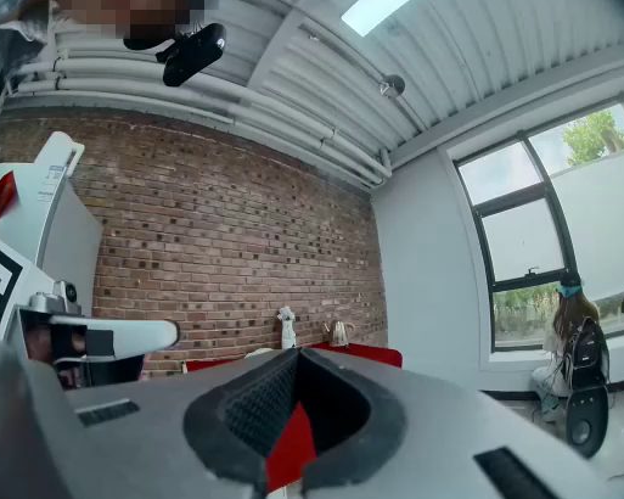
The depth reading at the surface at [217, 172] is 4.1 feet.
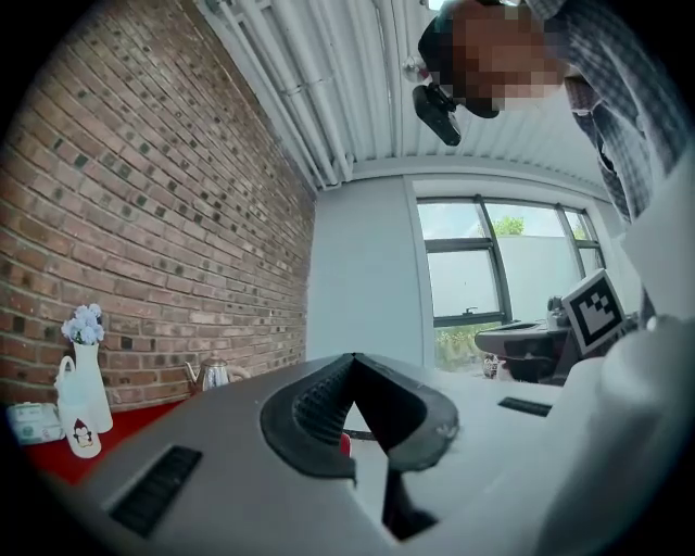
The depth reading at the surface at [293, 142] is 3.8 feet.
